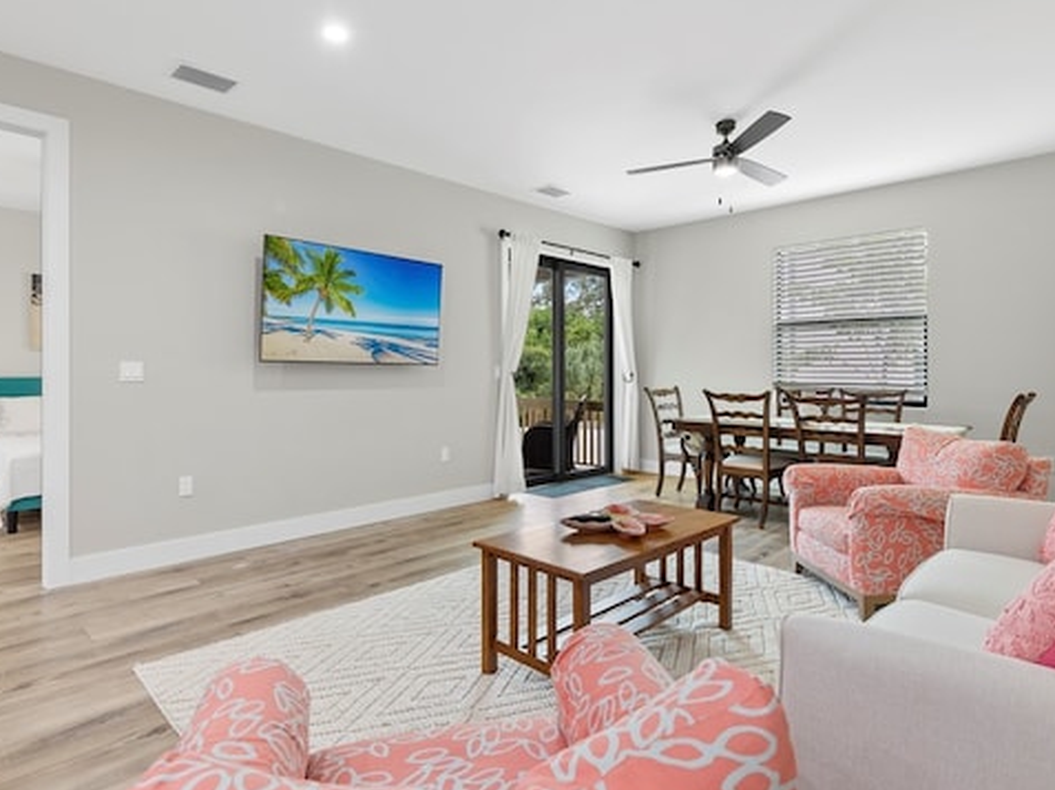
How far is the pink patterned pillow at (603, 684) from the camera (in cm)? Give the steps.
Edges: (559, 734), (666, 670)
Physical size ≈ 20.5 cm
Apparent size = √((666 − 559)² + (734 − 670)²) = 125 px
Focal length ≈ 630 px
Depth = focal length × physical size ÷ apparent size = 630 × 20.5 ÷ 125 = 103.3 cm
